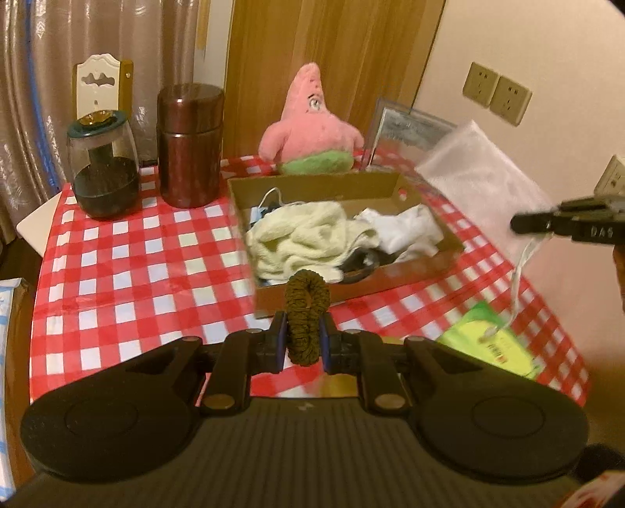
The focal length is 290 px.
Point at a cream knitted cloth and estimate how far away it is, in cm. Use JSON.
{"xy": [315, 237], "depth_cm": 34.4}
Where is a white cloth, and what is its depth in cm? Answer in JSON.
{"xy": [413, 233], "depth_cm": 39.5}
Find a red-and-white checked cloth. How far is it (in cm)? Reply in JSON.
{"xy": [131, 284], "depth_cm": 34.1}
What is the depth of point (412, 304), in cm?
40.4
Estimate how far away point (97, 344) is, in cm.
27.0
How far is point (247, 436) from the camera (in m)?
0.049
